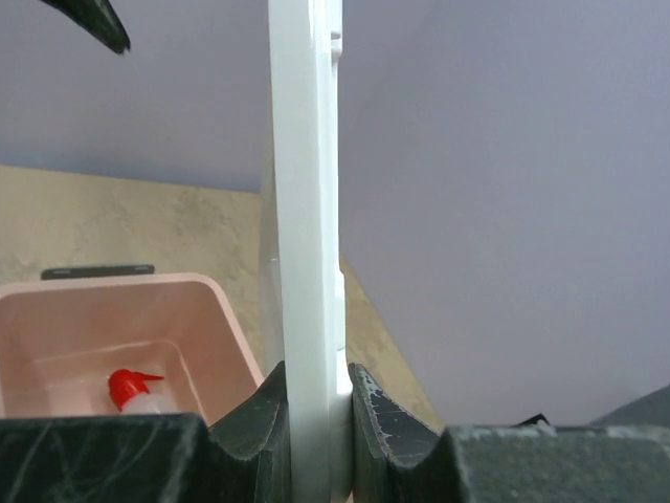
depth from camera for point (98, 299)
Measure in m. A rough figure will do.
0.41
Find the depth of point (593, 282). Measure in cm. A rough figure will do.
58
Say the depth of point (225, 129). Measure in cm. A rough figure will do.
76
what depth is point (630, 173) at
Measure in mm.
547
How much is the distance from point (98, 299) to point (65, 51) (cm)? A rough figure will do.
35
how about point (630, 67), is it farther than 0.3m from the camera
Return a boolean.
true
